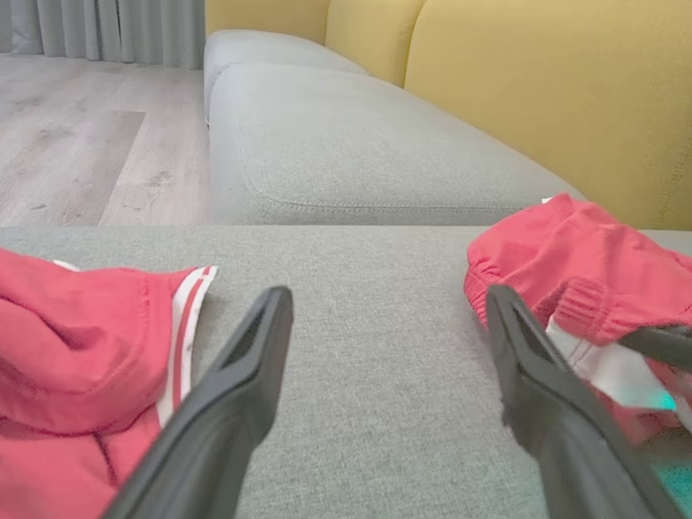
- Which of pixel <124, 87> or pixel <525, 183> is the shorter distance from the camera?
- pixel <525, 183>
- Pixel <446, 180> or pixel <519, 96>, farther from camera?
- pixel <519, 96>
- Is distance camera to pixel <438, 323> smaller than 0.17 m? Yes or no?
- no
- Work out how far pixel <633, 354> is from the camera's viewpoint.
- ~0.208 m
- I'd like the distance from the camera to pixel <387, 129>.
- ~0.816 m
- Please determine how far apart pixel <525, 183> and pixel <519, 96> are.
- ~0.372 m
